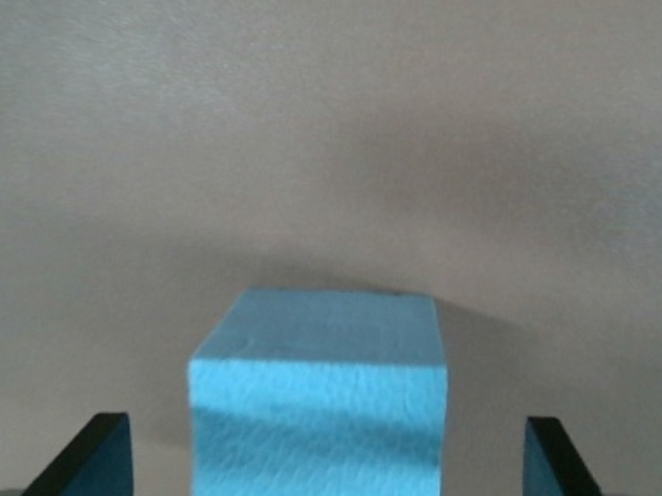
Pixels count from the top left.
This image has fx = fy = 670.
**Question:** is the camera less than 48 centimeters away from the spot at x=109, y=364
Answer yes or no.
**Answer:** Yes

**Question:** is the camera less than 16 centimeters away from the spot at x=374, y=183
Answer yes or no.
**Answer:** No

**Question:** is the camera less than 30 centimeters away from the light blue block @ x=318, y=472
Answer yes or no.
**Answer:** Yes

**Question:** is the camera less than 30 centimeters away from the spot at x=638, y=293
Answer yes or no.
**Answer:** Yes

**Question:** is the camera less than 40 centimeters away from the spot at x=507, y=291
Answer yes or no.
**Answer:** Yes

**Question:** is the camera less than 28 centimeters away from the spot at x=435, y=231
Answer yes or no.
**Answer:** Yes

